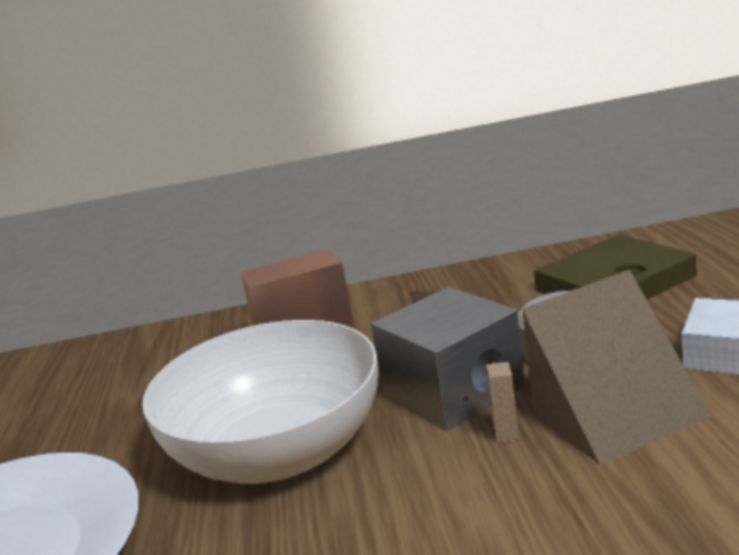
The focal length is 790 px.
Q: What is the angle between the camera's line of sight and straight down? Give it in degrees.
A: 68
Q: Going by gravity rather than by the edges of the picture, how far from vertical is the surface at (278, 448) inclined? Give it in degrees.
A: 8
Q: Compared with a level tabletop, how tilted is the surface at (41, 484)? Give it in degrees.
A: 20
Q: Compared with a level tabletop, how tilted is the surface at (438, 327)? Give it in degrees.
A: 0
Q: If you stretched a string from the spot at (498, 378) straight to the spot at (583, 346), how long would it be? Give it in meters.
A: 0.06
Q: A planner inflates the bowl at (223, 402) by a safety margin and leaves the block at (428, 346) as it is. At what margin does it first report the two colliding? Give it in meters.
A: 0.01
